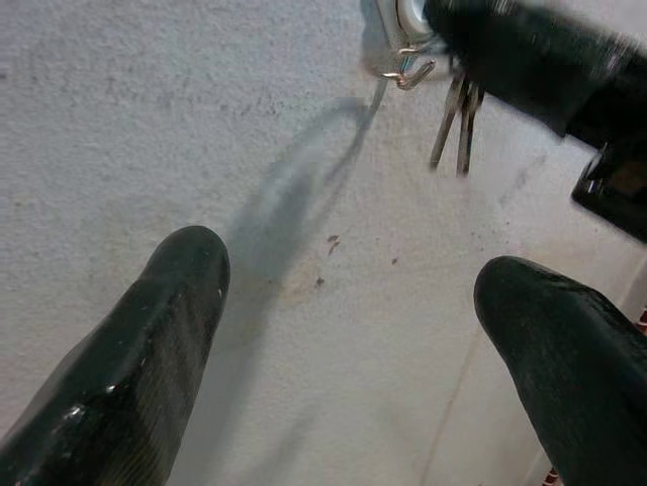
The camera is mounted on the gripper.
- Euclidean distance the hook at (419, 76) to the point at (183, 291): 18 cm
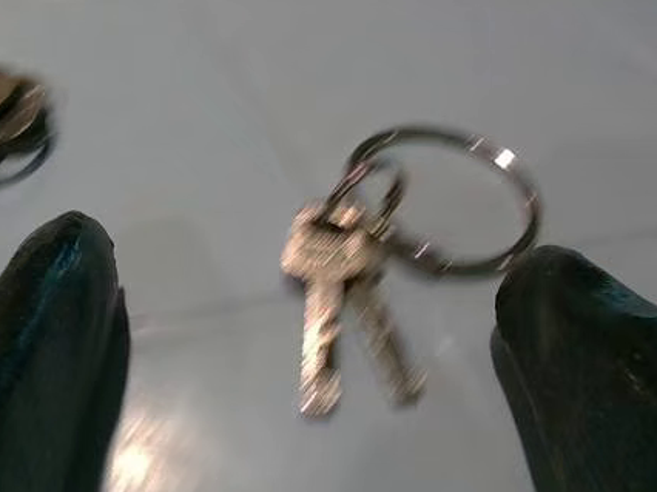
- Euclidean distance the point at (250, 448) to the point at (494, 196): 8 cm
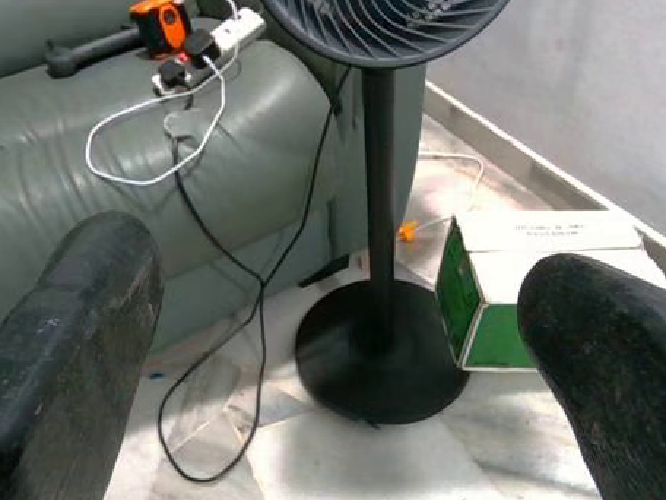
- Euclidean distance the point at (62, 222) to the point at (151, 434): 39 cm
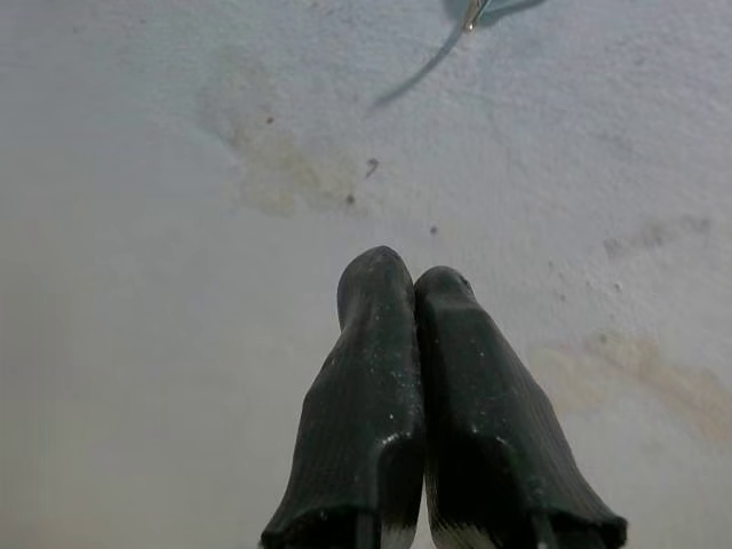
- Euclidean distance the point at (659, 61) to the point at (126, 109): 32 cm
